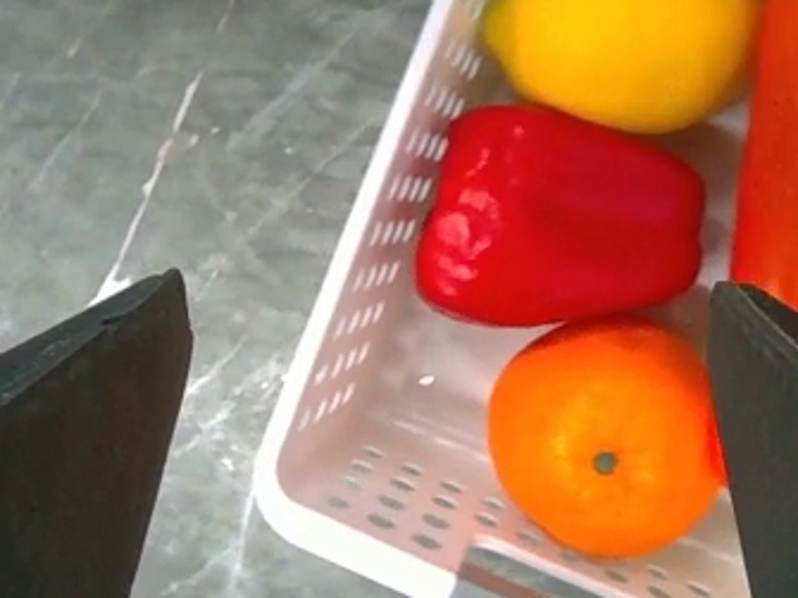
Can you estimate how wide the red pepper at (563, 220) actually is?
=> 82 mm
